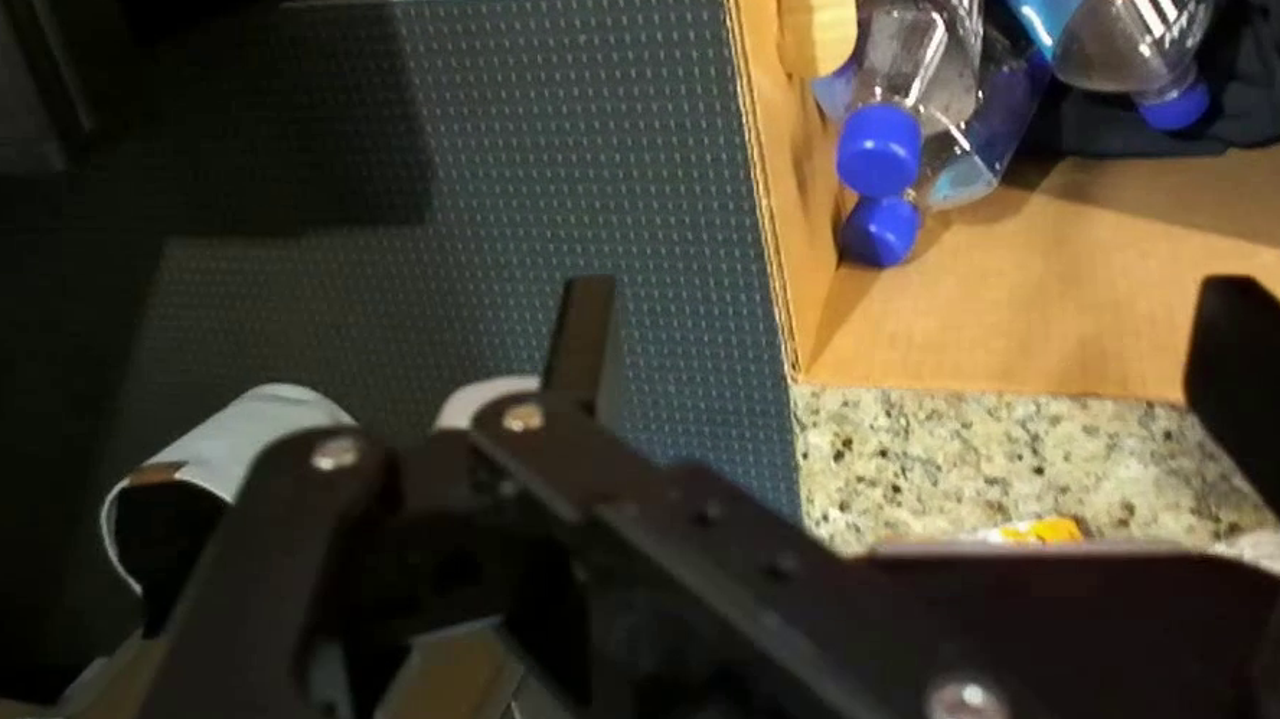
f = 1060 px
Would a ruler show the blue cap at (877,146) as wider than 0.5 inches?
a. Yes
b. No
a
